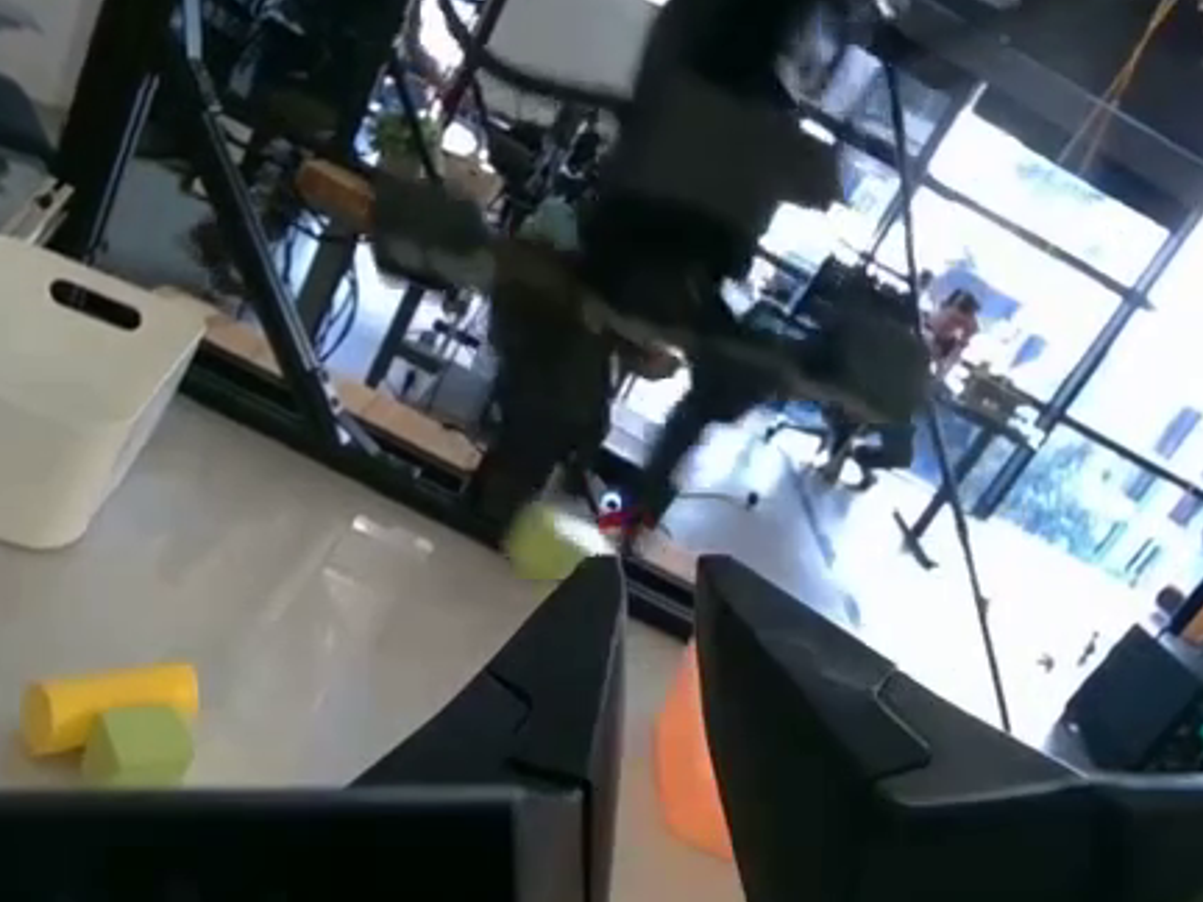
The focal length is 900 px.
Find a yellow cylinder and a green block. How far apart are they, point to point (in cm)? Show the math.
Yellow cylinder: pixel (62, 702), depth ~ 34.6 cm
Green block: pixel (137, 747), depth ~ 34.3 cm
Difference across the image ~ 3.5 cm
Depth difference = 34.6 - 34.3 = 0.3 cm
Total distance = sqrt(difference across the image**2 + depth difference**2) = sqrt(3.5**2 + 0.3**2) = 3.5 cm
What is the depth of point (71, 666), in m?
0.398
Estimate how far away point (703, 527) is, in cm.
330.5
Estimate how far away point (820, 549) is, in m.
3.664
